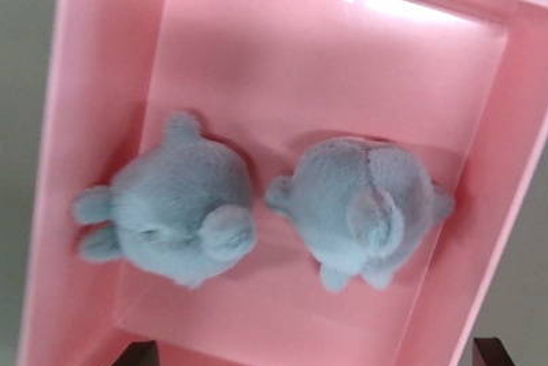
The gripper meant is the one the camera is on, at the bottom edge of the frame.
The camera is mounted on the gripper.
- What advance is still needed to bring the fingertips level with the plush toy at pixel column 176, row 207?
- 0.148 meters
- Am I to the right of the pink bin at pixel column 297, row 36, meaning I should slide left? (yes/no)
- Yes
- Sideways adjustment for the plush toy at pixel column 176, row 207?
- 0.090 meters to the left
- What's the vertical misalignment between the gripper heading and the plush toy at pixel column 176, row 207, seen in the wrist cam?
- 0.013 meters up
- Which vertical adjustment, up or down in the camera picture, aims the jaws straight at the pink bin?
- Up
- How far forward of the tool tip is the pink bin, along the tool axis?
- 0.194 meters
